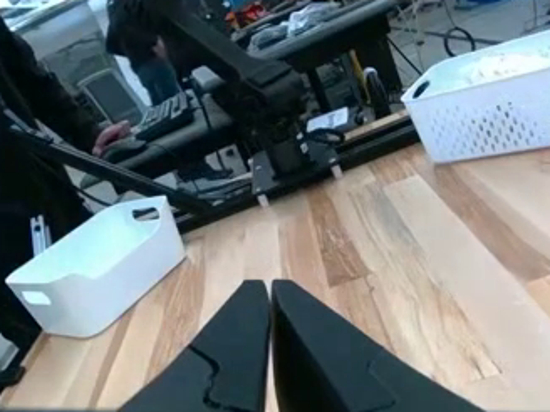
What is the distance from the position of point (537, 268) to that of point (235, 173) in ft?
2.136

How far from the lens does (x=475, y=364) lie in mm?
346

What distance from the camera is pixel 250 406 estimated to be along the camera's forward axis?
0.198ft

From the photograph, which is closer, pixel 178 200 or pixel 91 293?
pixel 91 293

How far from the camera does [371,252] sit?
0.523 m

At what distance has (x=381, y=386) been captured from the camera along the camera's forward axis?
0.066 m

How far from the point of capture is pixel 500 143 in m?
0.597

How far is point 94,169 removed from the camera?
745mm

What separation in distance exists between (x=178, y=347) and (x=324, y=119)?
1.582 ft

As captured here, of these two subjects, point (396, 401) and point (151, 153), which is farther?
point (151, 153)

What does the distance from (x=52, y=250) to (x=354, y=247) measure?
38.2cm

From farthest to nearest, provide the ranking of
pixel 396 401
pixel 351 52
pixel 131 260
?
pixel 351 52
pixel 131 260
pixel 396 401

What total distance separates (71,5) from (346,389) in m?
4.911

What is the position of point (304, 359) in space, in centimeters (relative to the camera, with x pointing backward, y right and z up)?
(-7.8, 0.4, -2.2)

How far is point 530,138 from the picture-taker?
0.579 metres

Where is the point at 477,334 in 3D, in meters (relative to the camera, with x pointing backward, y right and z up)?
(-0.371, 0.131, -0.084)

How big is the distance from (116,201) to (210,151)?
366mm

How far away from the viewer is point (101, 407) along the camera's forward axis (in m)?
0.452

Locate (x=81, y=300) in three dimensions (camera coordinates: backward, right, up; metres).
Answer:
(-0.568, -0.209, -0.102)

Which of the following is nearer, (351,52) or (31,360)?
(31,360)

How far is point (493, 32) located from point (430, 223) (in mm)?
4147

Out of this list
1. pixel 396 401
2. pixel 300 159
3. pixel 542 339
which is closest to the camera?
pixel 396 401

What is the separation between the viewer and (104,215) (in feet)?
2.415
